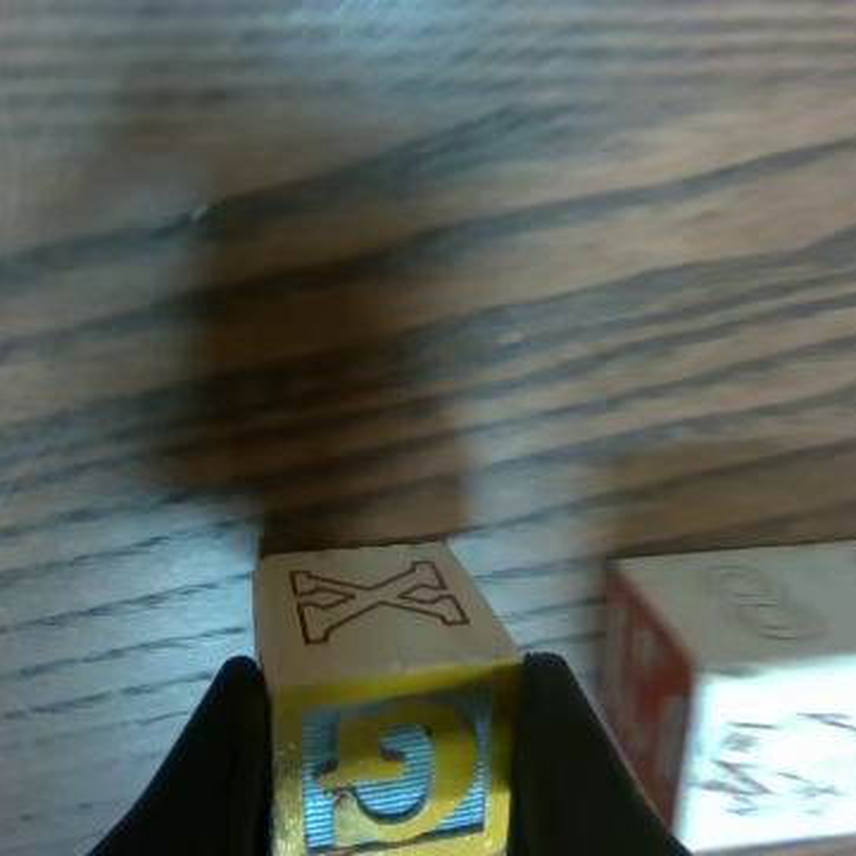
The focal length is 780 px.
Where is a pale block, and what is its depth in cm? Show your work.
Position in the image: (386, 650)
Endpoints: (273, 709), (513, 695)
Size in pixels = sqrt((513 - 273)**2 + (709 - 695)**2) = 240 px
Actual size ~ 2.7 cm
Depth = focal length * actual size / size in pixels = 780 * 2.7 / 240 = 8.8 cm
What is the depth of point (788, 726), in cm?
9.7
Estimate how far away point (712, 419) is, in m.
0.114
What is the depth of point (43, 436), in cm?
10.5
